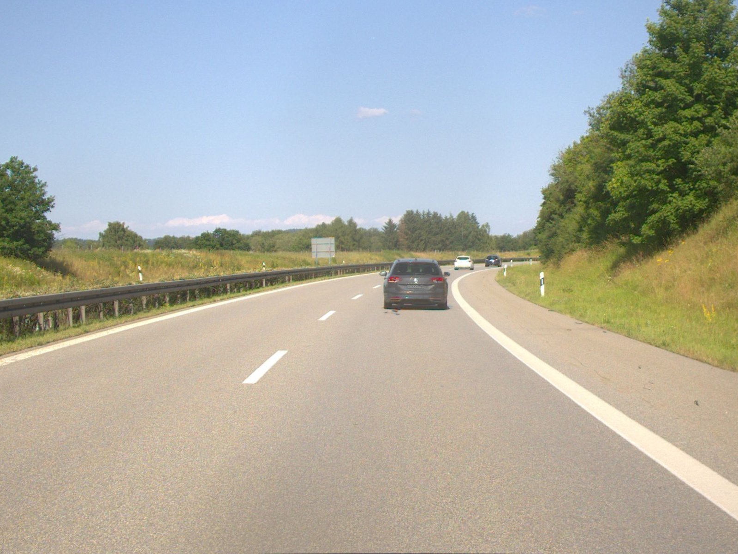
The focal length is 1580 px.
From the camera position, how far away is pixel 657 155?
6486cm

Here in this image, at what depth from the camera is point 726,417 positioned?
14869 mm

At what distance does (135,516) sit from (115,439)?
12.8ft

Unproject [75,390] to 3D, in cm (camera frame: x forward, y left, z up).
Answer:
(1729, 320, -123)

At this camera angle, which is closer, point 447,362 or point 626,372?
point 626,372

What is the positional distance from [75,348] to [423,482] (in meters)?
14.8

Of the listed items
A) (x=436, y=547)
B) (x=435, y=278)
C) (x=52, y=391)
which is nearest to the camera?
(x=436, y=547)

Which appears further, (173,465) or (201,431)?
(201,431)

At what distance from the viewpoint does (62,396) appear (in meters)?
16.6

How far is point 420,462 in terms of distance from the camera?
1159 cm

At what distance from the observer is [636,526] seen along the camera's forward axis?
890 cm

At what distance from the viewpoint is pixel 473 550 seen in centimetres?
824

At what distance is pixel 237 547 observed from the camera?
822 centimetres

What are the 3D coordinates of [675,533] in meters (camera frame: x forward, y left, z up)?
(8.74, -1.70, -1.41)

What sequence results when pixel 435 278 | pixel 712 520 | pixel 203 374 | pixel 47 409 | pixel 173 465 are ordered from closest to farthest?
1. pixel 712 520
2. pixel 173 465
3. pixel 47 409
4. pixel 203 374
5. pixel 435 278

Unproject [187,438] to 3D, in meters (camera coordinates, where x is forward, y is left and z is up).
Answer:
(12.97, 1.49, -1.32)

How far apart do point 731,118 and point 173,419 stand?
50.8 m

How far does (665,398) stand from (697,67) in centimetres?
4808

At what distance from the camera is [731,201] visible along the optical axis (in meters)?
63.4

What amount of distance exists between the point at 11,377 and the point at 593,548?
39.5 feet

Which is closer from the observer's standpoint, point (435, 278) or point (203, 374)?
point (203, 374)

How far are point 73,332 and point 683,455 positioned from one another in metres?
17.9

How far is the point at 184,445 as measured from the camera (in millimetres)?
12542
